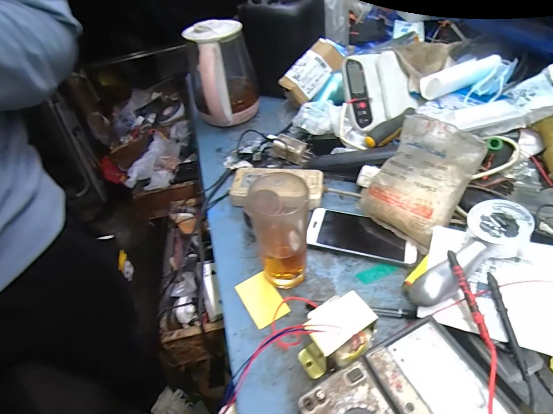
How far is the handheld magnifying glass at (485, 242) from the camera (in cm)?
35.4
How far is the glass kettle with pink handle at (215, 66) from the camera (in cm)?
65.0
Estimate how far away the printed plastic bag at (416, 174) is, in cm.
42.6
